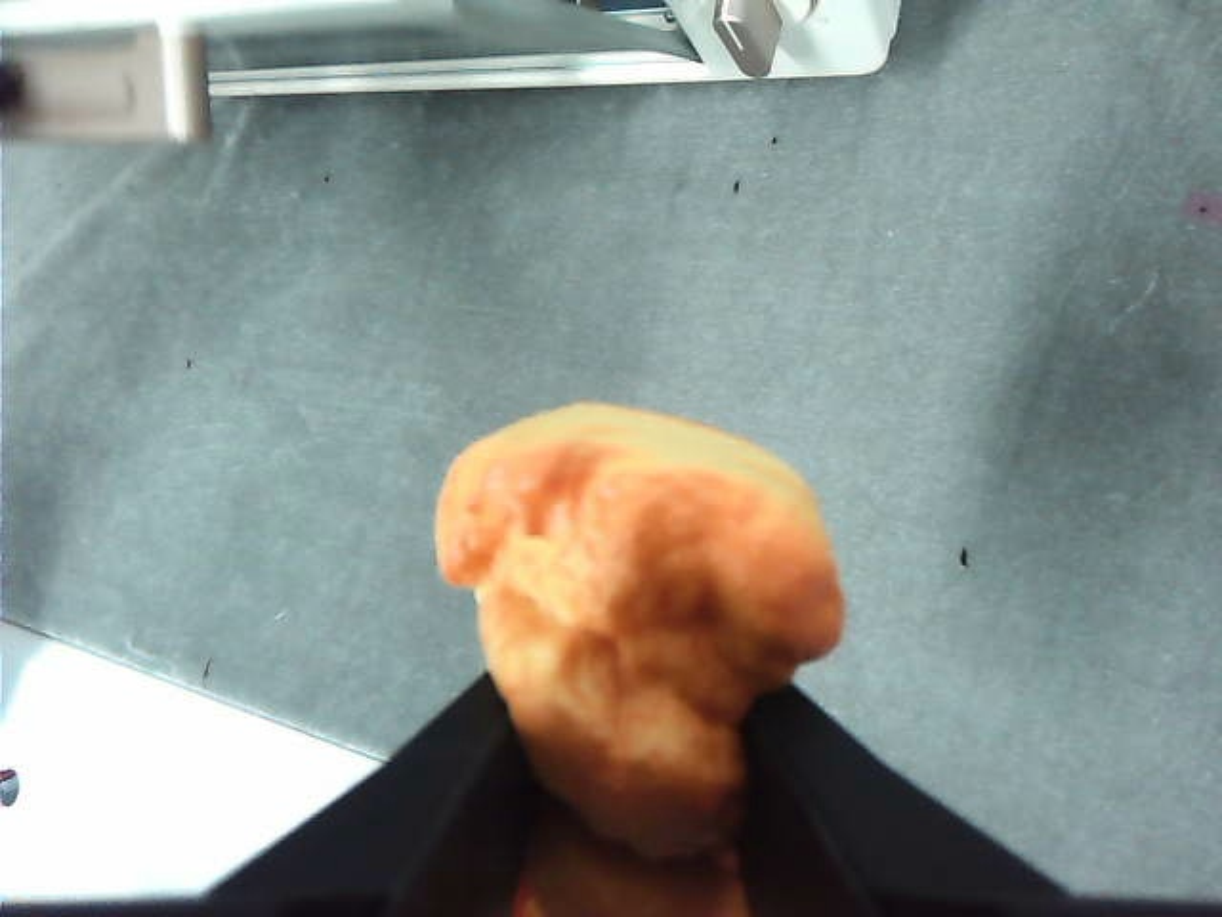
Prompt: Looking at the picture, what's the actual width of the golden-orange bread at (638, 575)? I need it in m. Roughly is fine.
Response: 0.04

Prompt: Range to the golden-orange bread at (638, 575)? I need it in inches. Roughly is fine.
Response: 3

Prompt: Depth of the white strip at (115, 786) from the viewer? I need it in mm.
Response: 433

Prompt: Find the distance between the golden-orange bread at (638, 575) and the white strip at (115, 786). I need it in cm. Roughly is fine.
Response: 46

